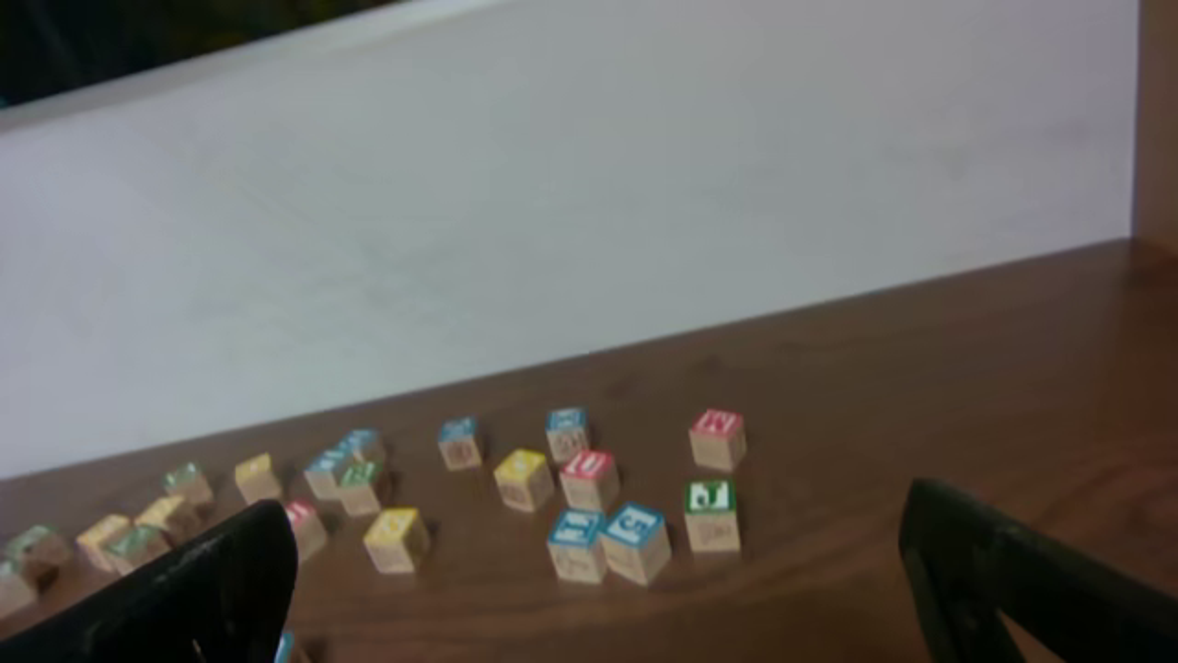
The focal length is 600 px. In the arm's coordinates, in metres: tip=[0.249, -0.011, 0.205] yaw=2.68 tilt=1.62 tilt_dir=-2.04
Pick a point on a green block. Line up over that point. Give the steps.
Green block: at (709, 498)
Spot straight below the gripper: below the picture
Error right in the picture ~ 0.036 m
Error up in the picture ~ 0.229 m
Picture right, in the arm's axes = (cos(yaw), sin(yaw)) = (cos(2.68), sin(2.68)) = (-0.895, 0.445)
Picture up, in the arm's axes = (-sin(yaw), cos(yaw)) = (-0.445, -0.895)
Move = error right * picture right + error up * picture up = 0.036 * (-0.895, 0.445) + 0.229 * (-0.445, -0.895) = (-0.134, -0.189) m
Target = tip + move = (0.249, -0.011) + (-0.134, -0.189) = (0.115, -0.200) m
Distance to move = sqrt((-0.134)**2 + (-0.189)**2) = 0.232 m
Lined up before moving (within 0.02 m)? 0.232 >= 0.02, so no
